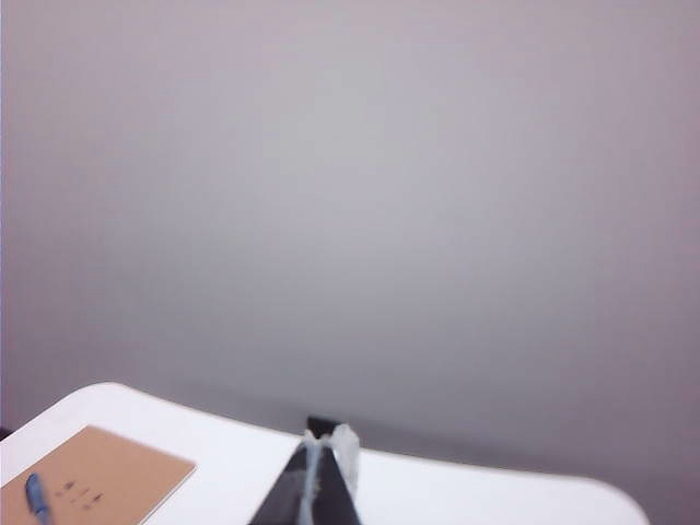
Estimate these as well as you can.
the notebook at (100, 481) → the table at (459, 493) length: 389mm
distance camera to point (1, 348): 1404mm
farther-by point (442, 420) vs the table at (459, 493): 418mm
lens-to-notebook at (100, 481) distance: 549mm
depth order point (316, 191) vs the pen at (35, 498) - farther: Point (316, 191)
lens-to-point (339, 207) distance: 836mm
